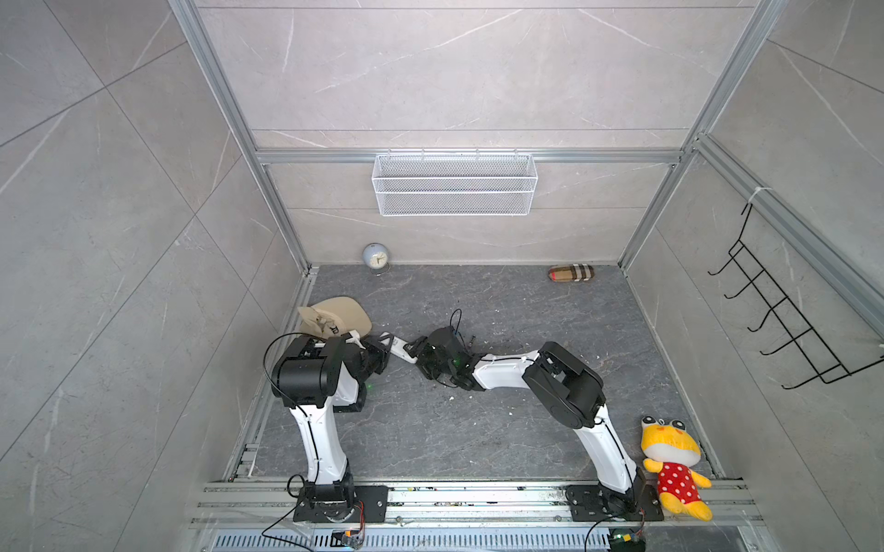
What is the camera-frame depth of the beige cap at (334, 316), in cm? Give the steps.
Edge pixels: (302, 318), (367, 315)
Actual size ≈ 19.5 cm
Apparent size = √((367 − 302)² + (318 − 315)²) = 65 px
Focal length ≈ 340 px
Distance = focal length × actual size ÷ apparent size = 340 × 19.5 ÷ 65 = 102.0 cm
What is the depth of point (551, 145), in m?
0.928
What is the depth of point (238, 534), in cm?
71.9
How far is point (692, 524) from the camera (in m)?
0.725
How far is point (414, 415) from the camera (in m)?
0.884
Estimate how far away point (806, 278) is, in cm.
65.3
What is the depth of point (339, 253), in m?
1.221
